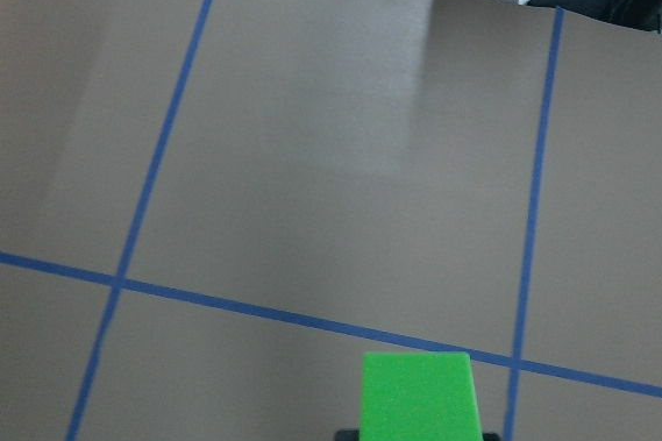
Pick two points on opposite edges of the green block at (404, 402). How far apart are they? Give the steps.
Physical size ≈ 3.2 cm
Opposite edges: (362, 402), (476, 402)
Size in pixels = 476 - 362 = 114 px
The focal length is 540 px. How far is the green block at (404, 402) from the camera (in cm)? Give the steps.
Distance from the camera = focal length · physical size / size in pixels = 540 · 3.2 / 114 = 15.2 cm
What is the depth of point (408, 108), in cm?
59.6
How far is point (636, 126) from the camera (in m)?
0.61
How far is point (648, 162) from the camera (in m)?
0.60
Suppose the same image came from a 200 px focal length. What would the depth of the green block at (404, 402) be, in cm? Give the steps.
Distance from the camera = focal length · physical size / size in pixels = 200 · 3.2 / 114 = 5.6 cm
